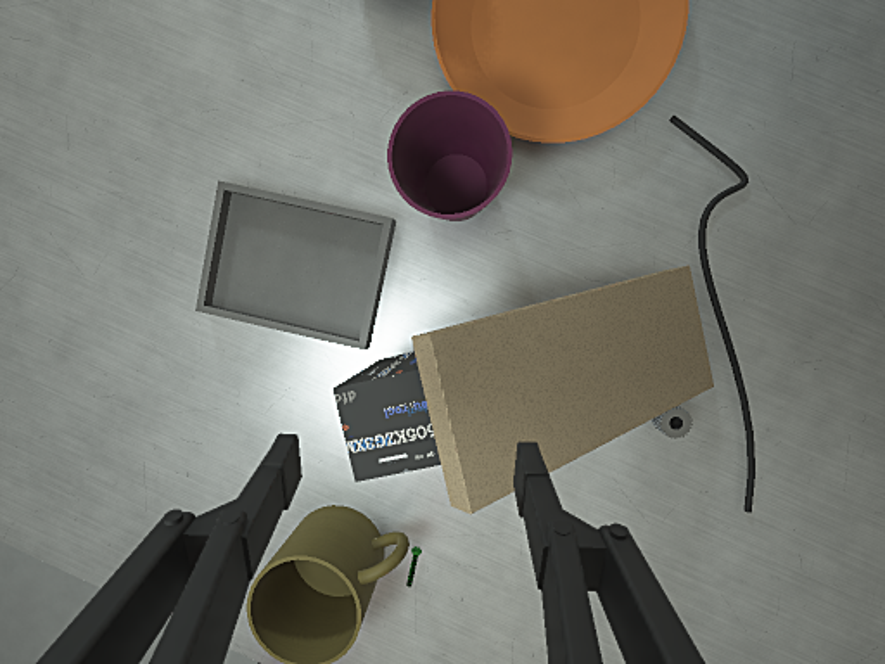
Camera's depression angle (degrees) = 84
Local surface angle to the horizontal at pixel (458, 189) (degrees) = 0
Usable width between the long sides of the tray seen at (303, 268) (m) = 0.100
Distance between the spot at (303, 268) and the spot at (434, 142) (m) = 0.154
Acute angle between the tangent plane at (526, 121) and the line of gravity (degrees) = 65
